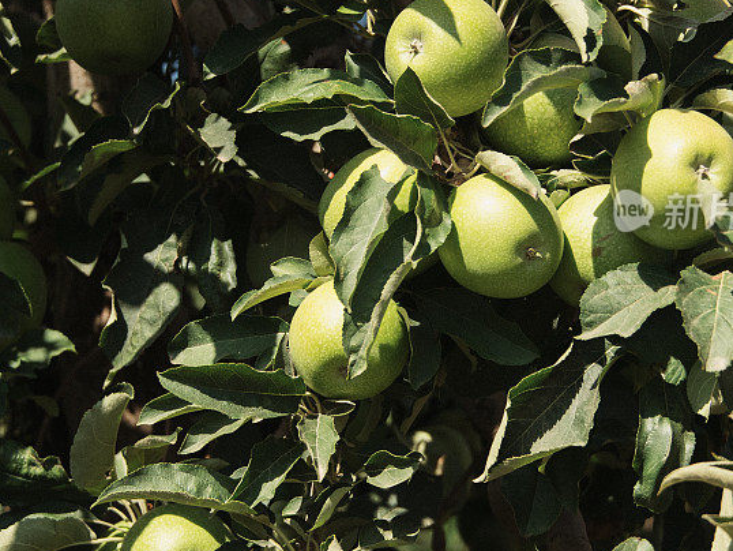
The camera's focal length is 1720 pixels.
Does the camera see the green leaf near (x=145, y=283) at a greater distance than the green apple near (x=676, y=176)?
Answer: yes
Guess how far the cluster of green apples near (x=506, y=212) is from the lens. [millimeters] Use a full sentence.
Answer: From where the picture was taken, the cluster of green apples near (x=506, y=212) is about 859 millimeters away.
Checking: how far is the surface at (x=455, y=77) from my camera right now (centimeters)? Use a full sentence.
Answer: Looking through the camera, the surface at (x=455, y=77) is about 88.3 centimeters away.
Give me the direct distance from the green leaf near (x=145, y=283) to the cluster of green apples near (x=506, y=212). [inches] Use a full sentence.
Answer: The 3D distance between the green leaf near (x=145, y=283) and the cluster of green apples near (x=506, y=212) comes to 9.9 inches.
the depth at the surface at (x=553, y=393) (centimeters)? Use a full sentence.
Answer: The estimated depth of the surface at (x=553, y=393) from the camera is 87.5 centimeters.
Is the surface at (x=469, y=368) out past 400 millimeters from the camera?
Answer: yes
